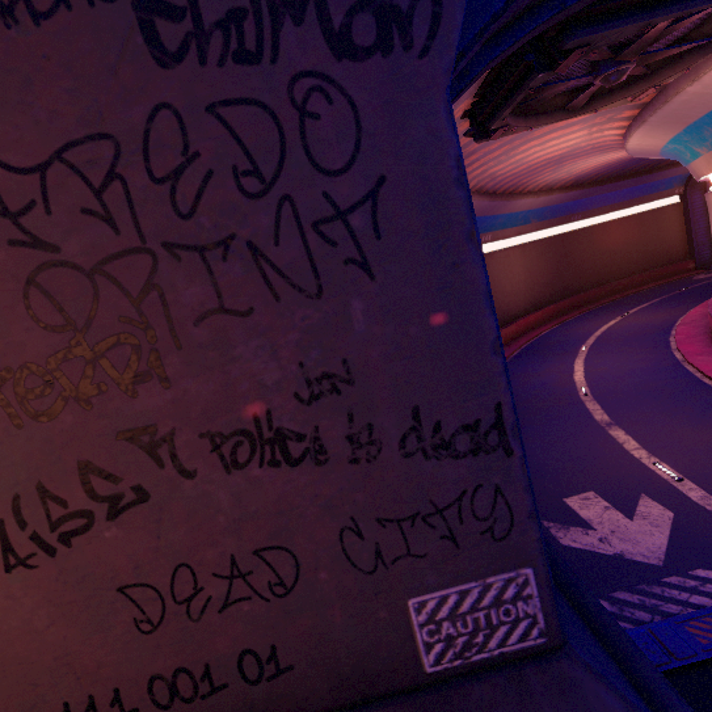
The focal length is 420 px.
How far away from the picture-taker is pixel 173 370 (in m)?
2.60

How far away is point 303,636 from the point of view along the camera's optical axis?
2.90m

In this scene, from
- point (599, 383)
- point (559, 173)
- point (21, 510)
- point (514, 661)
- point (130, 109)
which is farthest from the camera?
point (559, 173)

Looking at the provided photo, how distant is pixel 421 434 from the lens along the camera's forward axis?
272 centimetres

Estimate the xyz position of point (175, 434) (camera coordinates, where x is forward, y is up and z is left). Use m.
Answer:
(2.66, -0.50, 1.14)

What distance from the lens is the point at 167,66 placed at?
2.36 metres

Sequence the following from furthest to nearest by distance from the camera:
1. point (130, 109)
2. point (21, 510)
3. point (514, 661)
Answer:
point (514, 661)
point (21, 510)
point (130, 109)

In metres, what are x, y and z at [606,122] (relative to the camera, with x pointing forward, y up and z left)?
(18.76, 10.44, -11.23)

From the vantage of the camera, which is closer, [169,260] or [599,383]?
[169,260]

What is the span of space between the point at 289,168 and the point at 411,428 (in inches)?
69.0

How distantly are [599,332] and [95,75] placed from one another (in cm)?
3455

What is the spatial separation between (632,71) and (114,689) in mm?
16064

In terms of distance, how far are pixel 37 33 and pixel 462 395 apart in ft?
10.4

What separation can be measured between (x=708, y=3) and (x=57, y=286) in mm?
11525

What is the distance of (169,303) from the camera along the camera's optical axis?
8.35ft

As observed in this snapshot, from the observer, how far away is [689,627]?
7.62 meters

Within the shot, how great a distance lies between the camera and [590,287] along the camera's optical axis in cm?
4362

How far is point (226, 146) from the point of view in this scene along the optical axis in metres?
2.43

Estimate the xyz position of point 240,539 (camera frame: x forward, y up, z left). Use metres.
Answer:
(2.78, -1.22, 0.76)

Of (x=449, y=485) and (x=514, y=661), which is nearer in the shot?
(x=449, y=485)

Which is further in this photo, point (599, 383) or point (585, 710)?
point (599, 383)

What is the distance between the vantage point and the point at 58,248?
2.48m

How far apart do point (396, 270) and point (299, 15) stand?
1.50 m
